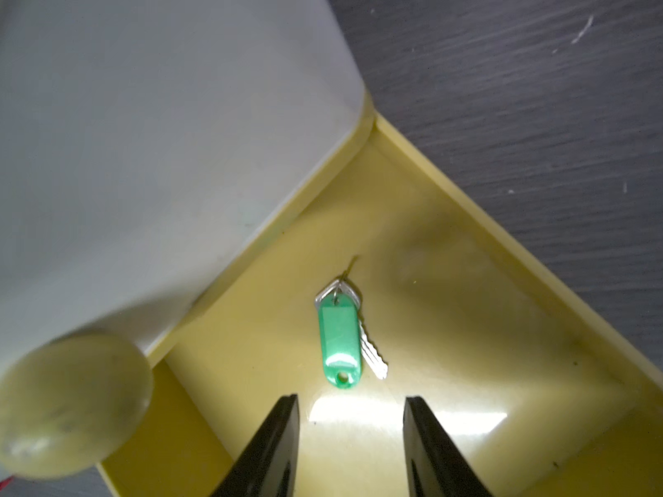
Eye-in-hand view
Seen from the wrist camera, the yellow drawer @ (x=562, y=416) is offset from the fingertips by 9.0 centimetres to the right.
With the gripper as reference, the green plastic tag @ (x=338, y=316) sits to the left.
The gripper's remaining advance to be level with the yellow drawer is 1.8 centimetres.
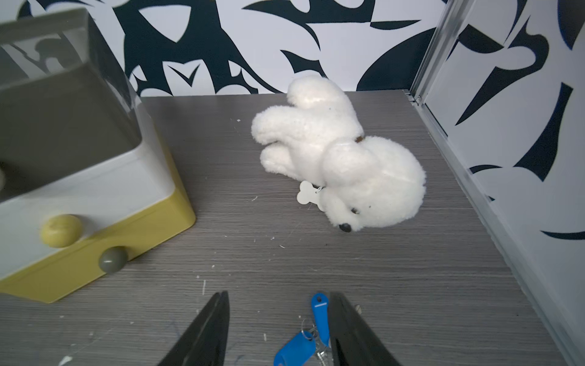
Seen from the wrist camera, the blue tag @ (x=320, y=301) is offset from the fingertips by 4.2 centimetres to the right.
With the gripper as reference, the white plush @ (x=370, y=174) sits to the right.
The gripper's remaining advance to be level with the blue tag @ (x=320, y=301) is 9.2 centimetres.
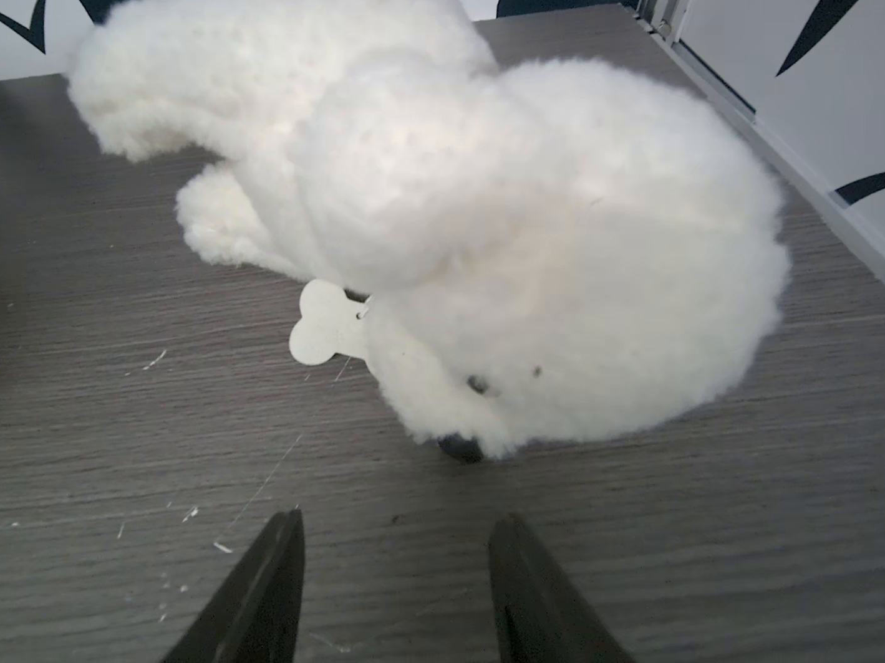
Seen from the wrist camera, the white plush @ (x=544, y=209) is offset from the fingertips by 2.7 centimetres to the right.
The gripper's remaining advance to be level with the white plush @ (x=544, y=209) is 1.8 centimetres.
